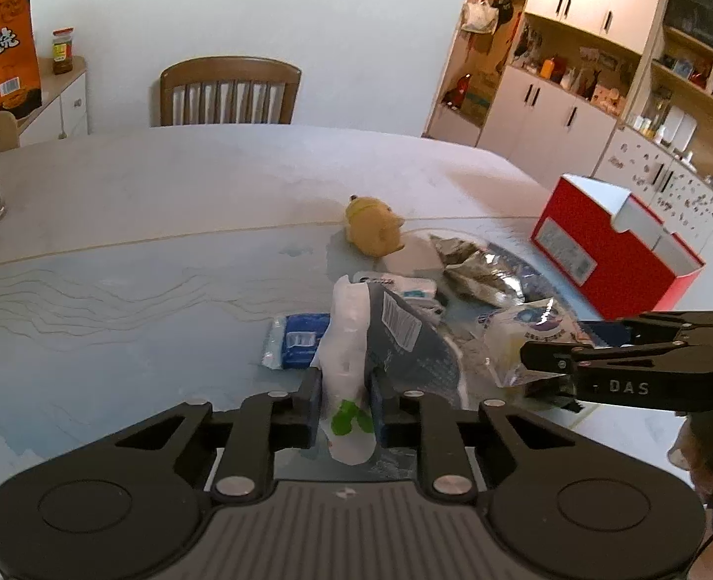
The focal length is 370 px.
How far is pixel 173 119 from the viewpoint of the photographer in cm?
95.1

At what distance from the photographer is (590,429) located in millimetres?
266

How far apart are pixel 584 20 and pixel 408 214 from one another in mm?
2162

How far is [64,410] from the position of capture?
0.18m

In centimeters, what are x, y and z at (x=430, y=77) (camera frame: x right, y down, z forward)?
(26.8, -75.1, 114.1)

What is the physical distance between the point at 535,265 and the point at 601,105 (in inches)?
81.92

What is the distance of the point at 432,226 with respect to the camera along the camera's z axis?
455mm

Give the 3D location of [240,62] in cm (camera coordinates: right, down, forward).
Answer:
(-34.6, -68.8, 92.5)

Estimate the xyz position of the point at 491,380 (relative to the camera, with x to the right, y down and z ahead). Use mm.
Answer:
(109, 73, 280)

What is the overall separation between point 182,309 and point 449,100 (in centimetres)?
269.1

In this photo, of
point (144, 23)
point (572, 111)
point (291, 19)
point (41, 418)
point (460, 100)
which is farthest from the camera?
point (460, 100)

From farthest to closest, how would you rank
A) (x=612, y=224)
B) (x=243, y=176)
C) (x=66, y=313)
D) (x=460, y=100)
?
(x=460, y=100)
(x=243, y=176)
(x=612, y=224)
(x=66, y=313)

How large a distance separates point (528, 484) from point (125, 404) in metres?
0.23

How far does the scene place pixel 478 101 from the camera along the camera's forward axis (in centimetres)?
224.2

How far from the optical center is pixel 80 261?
0.895 feet

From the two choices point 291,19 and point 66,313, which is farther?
point 291,19

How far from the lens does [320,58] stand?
1.03m

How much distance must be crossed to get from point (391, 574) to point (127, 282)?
0.31 metres

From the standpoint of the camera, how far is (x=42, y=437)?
158mm

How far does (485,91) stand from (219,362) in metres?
2.60

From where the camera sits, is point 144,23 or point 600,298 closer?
point 600,298

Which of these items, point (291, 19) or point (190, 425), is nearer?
point (190, 425)

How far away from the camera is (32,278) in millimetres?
240
